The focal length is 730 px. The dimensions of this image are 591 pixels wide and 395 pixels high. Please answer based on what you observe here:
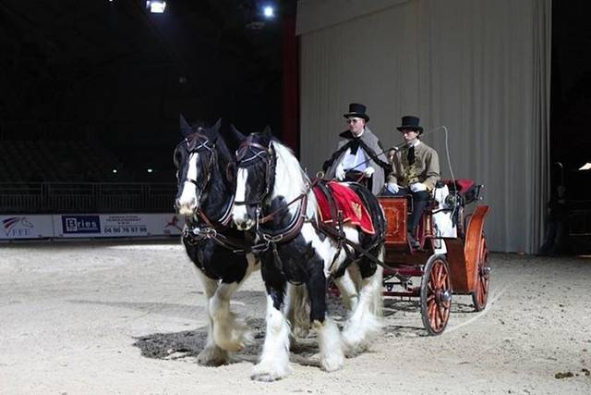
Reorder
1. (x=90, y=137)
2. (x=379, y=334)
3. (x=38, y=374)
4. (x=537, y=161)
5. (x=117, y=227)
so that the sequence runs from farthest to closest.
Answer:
(x=90, y=137), (x=117, y=227), (x=537, y=161), (x=379, y=334), (x=38, y=374)

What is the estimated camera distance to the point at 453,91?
16531 mm

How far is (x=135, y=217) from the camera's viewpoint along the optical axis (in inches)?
802

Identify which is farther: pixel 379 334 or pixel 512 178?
pixel 512 178

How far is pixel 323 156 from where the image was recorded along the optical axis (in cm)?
2008

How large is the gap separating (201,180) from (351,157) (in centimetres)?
195

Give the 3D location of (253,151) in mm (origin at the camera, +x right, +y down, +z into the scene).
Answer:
(-275, -303, 4754)

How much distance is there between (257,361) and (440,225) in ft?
8.59

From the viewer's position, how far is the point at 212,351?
211 inches

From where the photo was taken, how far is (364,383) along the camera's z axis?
4.77 metres

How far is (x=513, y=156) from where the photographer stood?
15.2m

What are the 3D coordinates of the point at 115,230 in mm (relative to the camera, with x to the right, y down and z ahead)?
(-4988, 923, 20141)

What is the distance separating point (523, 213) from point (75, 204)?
11909 mm

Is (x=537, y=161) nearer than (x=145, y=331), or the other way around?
(x=145, y=331)

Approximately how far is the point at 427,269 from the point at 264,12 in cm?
1511

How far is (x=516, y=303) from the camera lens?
847cm

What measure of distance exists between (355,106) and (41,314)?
13.4ft

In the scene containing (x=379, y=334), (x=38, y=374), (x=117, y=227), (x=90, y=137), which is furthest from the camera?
(x=90, y=137)

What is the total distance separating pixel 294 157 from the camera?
5.07 meters

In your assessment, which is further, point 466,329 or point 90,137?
point 90,137

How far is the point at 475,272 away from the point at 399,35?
11446 millimetres

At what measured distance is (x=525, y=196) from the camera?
49.0 ft

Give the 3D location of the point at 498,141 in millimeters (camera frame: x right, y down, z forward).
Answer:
(4365, -1193, 15617)
